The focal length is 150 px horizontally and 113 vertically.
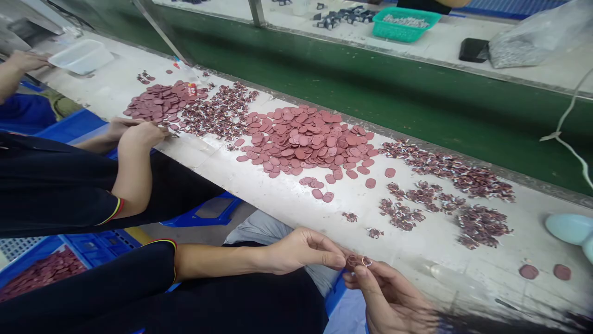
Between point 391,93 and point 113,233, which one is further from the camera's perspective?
point 113,233

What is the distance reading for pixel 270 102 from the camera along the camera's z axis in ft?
1.567

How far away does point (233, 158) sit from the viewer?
418 mm

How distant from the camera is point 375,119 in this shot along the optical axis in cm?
43.8

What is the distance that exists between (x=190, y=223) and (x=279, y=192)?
0.701 meters

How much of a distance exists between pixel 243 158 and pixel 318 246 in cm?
33.1

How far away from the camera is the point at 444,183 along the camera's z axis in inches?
13.85

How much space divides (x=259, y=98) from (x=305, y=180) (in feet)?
1.315

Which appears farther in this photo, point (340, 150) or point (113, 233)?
point (113, 233)

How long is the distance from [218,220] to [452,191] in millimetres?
1123

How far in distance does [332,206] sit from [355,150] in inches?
7.86

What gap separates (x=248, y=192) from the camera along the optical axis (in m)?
0.379

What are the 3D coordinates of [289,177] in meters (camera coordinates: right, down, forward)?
(-0.008, 0.025, 0.385)

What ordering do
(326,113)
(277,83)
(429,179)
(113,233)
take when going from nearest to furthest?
1. (429,179)
2. (326,113)
3. (277,83)
4. (113,233)

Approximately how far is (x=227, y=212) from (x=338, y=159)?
2.956 ft

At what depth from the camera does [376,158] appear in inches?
15.06

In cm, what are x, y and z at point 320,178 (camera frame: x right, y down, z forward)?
(7.2, 2.6, 37.5)

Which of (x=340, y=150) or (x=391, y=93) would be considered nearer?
(x=340, y=150)

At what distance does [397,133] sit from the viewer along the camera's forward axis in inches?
16.06

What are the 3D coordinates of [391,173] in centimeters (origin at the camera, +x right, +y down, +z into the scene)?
(25.2, 1.1, 36.9)

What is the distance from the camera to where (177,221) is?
0.667m

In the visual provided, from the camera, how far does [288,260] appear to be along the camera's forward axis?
0.216 metres

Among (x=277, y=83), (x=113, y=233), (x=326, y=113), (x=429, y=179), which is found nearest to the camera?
(x=429, y=179)
